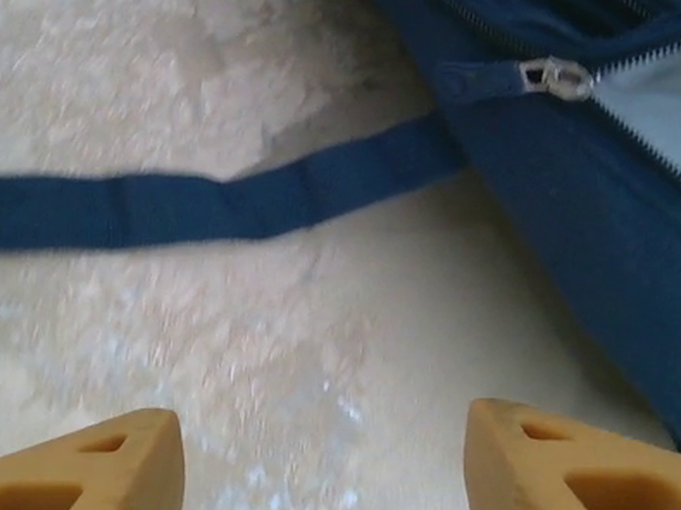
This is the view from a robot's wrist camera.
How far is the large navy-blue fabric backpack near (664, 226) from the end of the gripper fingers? The gap is 4.7 inches.
